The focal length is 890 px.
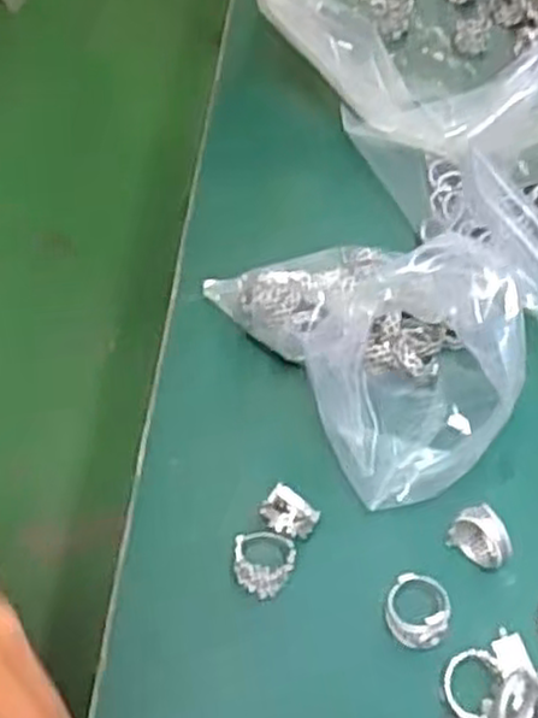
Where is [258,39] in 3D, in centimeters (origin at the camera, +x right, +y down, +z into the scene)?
(-0.7, -17.8, 48.5)

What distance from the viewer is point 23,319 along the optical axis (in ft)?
4.142

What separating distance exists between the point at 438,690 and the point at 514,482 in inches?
3.64

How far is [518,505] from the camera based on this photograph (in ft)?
1.266

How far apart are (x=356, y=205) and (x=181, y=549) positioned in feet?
0.664

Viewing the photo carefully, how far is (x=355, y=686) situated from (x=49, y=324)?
3.251 feet

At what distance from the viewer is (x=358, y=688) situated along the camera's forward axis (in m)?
0.347

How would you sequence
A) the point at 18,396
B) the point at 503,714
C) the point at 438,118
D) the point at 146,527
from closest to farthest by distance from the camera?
the point at 503,714 < the point at 146,527 < the point at 438,118 < the point at 18,396

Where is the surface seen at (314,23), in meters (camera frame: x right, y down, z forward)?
(0.023, -0.169, 0.436)

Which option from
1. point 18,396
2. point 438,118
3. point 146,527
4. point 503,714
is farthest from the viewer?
point 18,396

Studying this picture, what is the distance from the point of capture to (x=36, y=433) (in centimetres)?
120.5

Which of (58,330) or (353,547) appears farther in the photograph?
(58,330)

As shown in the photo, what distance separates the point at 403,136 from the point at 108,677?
274mm

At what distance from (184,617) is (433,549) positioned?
10.2cm

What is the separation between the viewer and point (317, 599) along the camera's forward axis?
1.189 feet

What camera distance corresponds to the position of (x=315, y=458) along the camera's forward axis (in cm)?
38.1

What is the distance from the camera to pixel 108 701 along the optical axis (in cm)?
34.2

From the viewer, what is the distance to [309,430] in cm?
38.7

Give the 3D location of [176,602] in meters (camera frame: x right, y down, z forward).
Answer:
(-0.034, 0.091, 0.357)

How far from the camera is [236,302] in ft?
1.327

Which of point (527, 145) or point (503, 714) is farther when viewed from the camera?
point (527, 145)

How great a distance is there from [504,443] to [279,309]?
0.116 m

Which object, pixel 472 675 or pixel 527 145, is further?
pixel 527 145
